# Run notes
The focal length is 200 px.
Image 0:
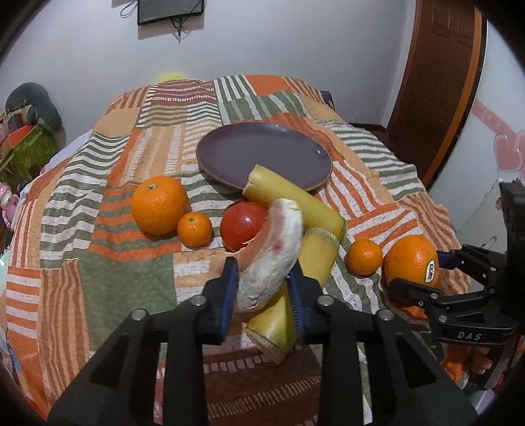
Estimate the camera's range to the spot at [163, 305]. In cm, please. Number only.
13.8
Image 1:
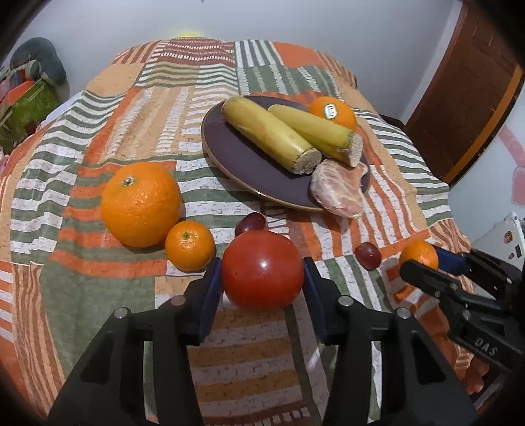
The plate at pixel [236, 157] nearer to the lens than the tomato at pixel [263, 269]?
No.
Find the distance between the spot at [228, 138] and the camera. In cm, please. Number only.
19.5
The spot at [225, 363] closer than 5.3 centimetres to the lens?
No.
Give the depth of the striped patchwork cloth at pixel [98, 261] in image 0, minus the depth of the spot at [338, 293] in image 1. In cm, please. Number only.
5.9
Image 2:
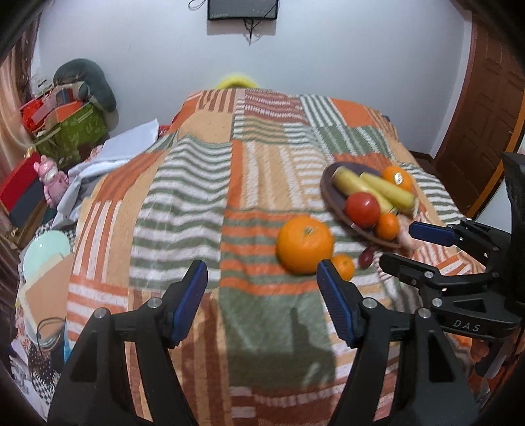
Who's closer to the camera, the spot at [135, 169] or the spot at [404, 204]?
spot at [404, 204]
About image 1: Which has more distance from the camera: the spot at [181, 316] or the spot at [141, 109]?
spot at [141, 109]
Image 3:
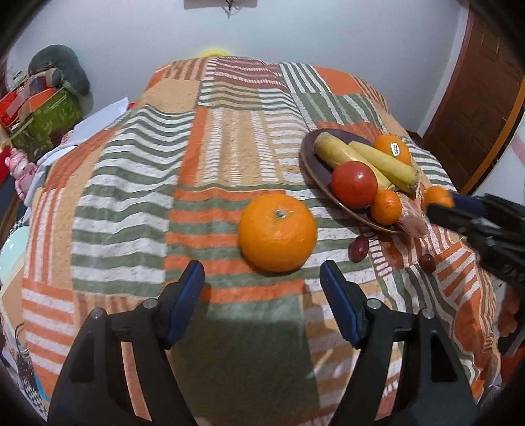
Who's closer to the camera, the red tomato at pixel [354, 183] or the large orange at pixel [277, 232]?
large orange
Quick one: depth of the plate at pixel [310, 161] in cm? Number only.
22.3
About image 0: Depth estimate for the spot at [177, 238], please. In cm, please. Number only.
18.9
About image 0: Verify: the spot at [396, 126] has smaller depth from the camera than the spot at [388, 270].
No.
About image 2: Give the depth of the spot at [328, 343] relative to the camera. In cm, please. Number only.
15.6
